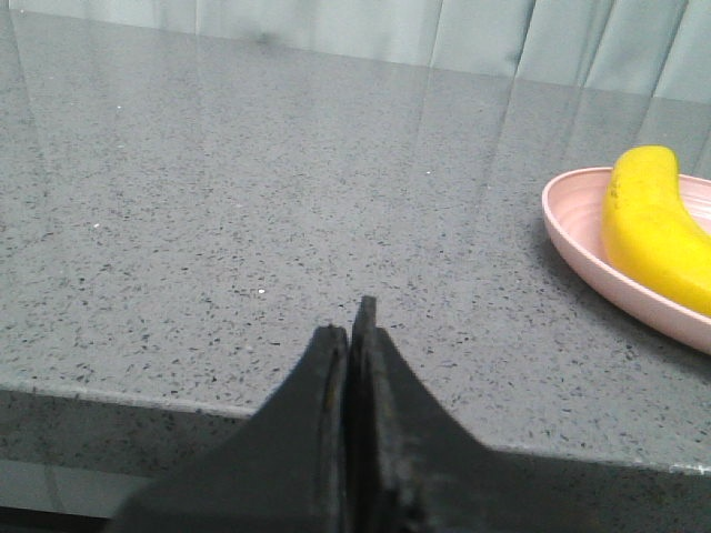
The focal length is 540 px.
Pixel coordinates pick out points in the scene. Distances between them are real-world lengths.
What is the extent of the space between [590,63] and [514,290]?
0.579m

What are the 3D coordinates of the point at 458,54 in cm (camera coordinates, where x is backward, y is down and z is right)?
(-73.4, -25.1, 13.7)

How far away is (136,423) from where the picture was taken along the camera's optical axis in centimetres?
18.6

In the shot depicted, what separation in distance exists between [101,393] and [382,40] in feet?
2.116

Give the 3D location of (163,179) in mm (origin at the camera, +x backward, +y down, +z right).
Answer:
(-338, -39, -119)

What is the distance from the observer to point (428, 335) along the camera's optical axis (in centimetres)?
23.1

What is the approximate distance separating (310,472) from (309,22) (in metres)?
0.736

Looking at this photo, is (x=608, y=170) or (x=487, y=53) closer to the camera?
(x=608, y=170)

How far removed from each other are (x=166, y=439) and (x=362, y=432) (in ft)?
0.391

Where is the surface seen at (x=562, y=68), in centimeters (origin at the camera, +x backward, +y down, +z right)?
(-73.5, -23.3, 27.6)

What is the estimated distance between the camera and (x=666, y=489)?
186mm

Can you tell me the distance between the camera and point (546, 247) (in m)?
0.314

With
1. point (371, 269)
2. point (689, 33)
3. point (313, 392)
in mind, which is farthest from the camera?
point (689, 33)

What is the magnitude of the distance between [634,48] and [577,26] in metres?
0.085

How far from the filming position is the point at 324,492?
0.214ft

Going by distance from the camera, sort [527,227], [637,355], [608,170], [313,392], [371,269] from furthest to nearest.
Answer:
[608,170] > [527,227] > [371,269] > [637,355] > [313,392]

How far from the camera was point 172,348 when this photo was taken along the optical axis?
0.208m

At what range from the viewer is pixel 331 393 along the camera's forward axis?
3.65 inches

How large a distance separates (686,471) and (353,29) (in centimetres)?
66.1

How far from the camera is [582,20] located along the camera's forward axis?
704 millimetres

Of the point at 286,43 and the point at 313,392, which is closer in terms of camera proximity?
the point at 313,392

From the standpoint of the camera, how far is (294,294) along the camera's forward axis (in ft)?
0.807

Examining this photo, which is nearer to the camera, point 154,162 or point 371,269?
point 371,269
